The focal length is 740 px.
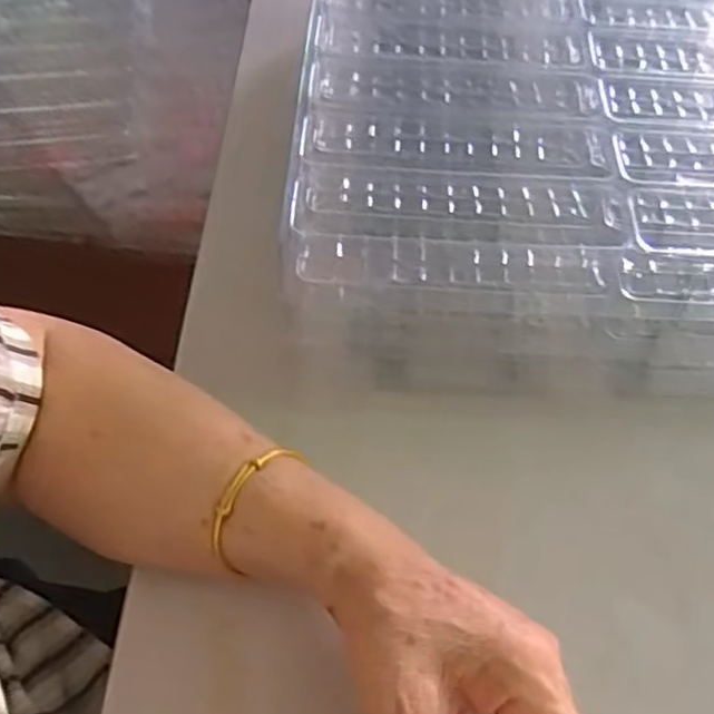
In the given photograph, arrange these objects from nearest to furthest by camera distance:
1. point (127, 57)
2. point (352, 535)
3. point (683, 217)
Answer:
point (352, 535), point (683, 217), point (127, 57)

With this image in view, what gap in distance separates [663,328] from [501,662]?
0.216m

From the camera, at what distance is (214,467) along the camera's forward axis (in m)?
0.350

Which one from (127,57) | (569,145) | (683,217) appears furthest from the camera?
(127,57)

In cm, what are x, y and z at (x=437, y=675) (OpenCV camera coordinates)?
(3.0, 12.0, 26.8)

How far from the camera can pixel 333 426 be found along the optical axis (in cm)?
44.1

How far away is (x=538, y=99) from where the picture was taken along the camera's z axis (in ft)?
1.569

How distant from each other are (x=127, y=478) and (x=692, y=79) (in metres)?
0.420

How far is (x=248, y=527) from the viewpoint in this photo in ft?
1.115

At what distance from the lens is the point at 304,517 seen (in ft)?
1.077

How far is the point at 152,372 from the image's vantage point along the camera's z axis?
0.397 m

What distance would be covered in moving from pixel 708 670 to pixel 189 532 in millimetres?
266

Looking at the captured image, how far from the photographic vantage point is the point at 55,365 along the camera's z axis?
38.6 centimetres

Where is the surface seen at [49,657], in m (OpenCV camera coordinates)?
(-0.158, 0.158, 0.400)

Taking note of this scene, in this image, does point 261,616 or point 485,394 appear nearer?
point 261,616

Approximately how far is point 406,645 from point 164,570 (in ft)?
0.495

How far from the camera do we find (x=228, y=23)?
920 mm

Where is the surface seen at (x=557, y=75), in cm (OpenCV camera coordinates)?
(12.8, -17.5, 47.3)

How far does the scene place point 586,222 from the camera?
1.329 feet

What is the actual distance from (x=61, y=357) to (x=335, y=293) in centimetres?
13.7

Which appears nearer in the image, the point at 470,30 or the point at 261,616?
the point at 261,616

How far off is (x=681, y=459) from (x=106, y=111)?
0.655 m

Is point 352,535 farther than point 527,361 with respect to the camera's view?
No
